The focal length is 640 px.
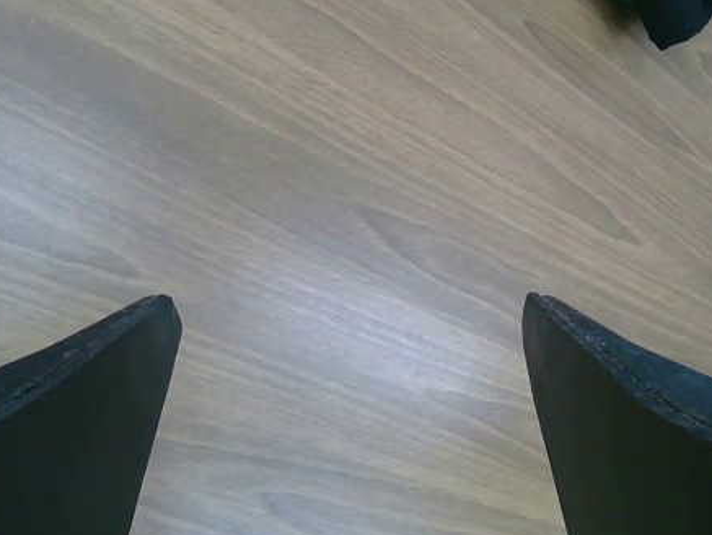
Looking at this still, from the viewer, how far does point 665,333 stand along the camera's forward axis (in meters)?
0.39

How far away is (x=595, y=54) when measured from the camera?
379mm

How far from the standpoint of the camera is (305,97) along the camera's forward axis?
0.962 feet

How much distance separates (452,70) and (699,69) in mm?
210

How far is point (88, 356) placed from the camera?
10.8 cm

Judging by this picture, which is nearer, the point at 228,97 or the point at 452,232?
the point at 228,97

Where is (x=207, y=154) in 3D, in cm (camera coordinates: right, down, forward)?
(-6.3, -4.9, 27.2)

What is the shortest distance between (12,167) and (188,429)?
0.12 metres

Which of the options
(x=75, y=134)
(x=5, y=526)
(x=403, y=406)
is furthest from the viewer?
(x=403, y=406)

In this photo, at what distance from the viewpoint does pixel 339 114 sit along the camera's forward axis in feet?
0.99

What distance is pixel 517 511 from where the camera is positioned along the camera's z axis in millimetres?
336

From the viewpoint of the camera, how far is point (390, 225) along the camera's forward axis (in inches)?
12.21

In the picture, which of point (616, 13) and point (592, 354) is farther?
point (616, 13)

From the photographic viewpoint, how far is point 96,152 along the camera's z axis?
253mm

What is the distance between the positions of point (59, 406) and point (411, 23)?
276 mm

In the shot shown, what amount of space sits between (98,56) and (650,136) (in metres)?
0.33

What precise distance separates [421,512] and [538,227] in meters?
0.16

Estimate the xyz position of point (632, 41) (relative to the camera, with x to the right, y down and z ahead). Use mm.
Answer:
(177, -144, 395)

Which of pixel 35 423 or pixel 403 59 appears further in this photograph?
pixel 403 59

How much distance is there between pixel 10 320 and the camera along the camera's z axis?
0.24 meters

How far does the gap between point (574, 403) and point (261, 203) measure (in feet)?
0.63

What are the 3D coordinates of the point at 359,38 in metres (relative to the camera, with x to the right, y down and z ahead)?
(0.002, -0.112, 0.307)

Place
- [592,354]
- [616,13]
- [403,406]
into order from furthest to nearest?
1. [616,13]
2. [403,406]
3. [592,354]
